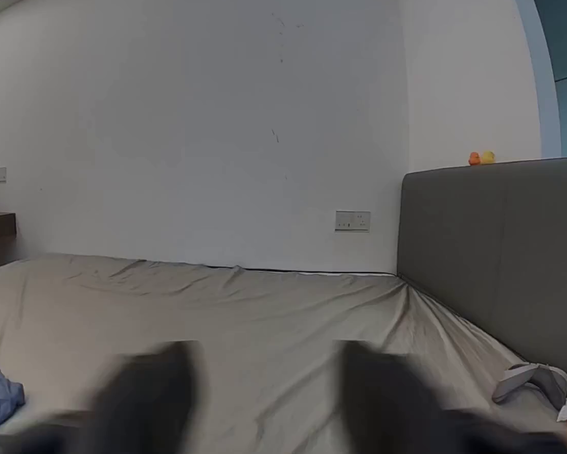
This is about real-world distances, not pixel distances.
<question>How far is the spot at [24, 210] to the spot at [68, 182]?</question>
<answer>Measured in 3D, the distance from the spot at [24, 210] to the spot at [68, 182] is 0.41 meters.</answer>
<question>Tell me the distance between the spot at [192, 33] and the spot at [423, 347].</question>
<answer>distance from the spot at [192, 33] to the spot at [423, 347] is roughly 1.64 meters</answer>
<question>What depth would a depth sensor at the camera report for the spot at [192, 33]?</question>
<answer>The image puts the spot at [192, 33] at a depth of 1.22 meters.</answer>
